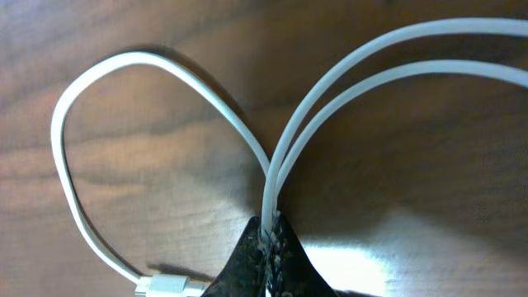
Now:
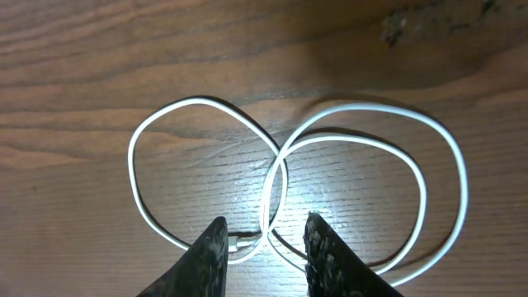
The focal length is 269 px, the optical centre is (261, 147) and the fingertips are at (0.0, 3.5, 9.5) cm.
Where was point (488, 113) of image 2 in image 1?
out of view
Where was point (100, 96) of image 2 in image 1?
[0, 136]
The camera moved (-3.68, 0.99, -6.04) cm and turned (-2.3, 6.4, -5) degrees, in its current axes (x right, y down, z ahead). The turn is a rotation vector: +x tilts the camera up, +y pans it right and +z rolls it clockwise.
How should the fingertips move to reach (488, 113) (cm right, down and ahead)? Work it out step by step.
Match in image 1: out of view, so can't triangulate
Estimated depth ≈ 13.1 cm
Right of the camera ≈ 11.2 cm
Down from the camera ≈ -1.7 cm
Offset = (right, down, depth) - fingertips = (11.2, -1.7, 13.1) - (0.0, 3.5, 9.5) = (11.2, -5.2, 3.6) cm
Between the fingers? no
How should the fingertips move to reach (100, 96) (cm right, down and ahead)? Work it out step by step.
Match in image 1: (0, 136)
Lens distortion: small
Without the rotation = (0, 136) rotated by (2.3, -6.4, 5) degrees = (-64, 96)
Shift in x = -64 - 100 = -164 px
Pixels from centre = -64 - 261 = -325 px
Depth = (focal length * move right - pixels from centre * move ahead) / shift = (269 * (-3.68) - (-325) * (-6.04)) / (-164) = (-989.92 - 1963) / (-164) = -2952.92 / (-164) = 18.0 cm
Right of the camera ≈ -10.9 cm
Down from the camera ≈ -3.5 cm
Offset = (right, down, depth) - fingertips = (-10.9, -3.5, 18.0) - (0.0, 3.5, 9.5) = (-10.9, -7.0, 8.5) cm
Between the fingers? no
